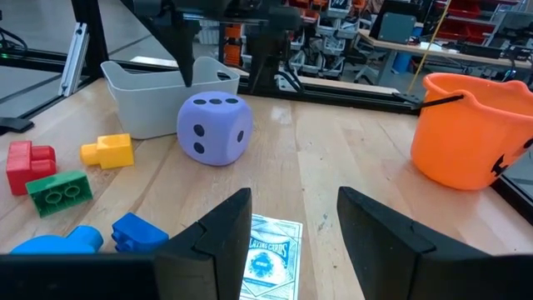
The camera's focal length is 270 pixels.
The left-right offset of the grey bin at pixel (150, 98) with respect to the end effector is 173mm left.
Measured against the claw, the orange bucket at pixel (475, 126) lies right.
For the fingertips to be even with the orange bucket, the arm must advance 218mm.
The approach depth from the fingertips to the grey bin is about 275mm.
